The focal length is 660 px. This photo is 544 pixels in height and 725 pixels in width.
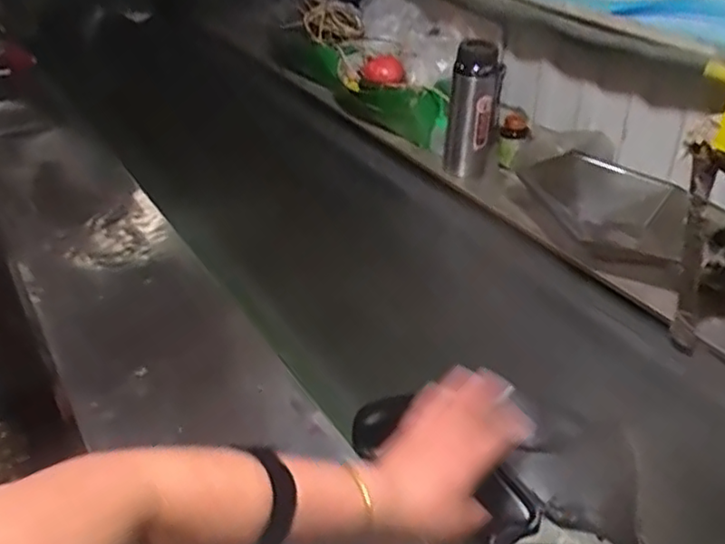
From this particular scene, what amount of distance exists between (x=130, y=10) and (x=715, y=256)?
171.8 centimetres

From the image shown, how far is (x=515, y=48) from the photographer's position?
1.278 metres

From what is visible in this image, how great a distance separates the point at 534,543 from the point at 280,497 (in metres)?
0.273

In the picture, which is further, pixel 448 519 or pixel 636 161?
pixel 636 161

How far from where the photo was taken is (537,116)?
1.261 meters

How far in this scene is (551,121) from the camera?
123.5 cm

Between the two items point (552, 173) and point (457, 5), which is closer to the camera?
point (552, 173)

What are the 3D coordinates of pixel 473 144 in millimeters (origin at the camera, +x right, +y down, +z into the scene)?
(197, -226, 1165)

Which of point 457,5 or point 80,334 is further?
point 457,5

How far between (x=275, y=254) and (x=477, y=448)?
1.357 meters

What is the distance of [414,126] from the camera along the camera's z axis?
51.61 inches

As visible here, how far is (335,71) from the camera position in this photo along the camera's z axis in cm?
143.3

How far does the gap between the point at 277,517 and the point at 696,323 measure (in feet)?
2.066

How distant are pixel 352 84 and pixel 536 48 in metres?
0.410

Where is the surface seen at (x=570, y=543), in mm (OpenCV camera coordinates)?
(186, 242, 585)

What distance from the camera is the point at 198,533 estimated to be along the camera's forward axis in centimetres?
38.8

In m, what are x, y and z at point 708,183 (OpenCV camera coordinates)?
(0.388, -0.099, 0.735)

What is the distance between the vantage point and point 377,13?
1481 millimetres

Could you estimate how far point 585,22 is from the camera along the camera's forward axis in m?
1.087

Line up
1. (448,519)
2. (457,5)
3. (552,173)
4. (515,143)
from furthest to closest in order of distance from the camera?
(457,5), (515,143), (552,173), (448,519)

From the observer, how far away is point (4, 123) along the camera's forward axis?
52.75 inches

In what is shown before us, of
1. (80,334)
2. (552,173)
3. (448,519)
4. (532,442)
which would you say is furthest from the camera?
(552,173)

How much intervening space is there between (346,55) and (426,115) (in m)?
0.276
